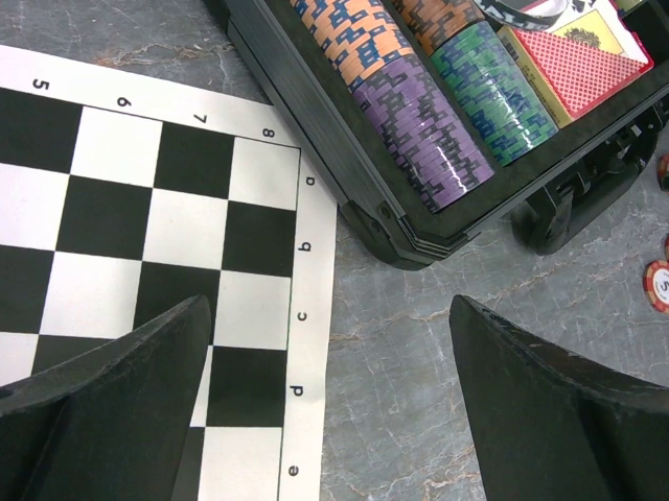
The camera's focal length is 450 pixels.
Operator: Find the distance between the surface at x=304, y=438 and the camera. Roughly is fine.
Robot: Approx. 222 millimetres
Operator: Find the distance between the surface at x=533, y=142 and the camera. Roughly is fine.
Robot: Approx. 225 millimetres
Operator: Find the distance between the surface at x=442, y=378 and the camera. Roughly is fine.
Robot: Approx. 256 millimetres
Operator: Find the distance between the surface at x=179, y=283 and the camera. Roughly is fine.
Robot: Approx. 217 millimetres
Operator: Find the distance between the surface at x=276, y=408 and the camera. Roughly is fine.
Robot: Approx. 220 millimetres
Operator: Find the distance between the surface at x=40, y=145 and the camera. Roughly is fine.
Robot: Approx. 209 millimetres
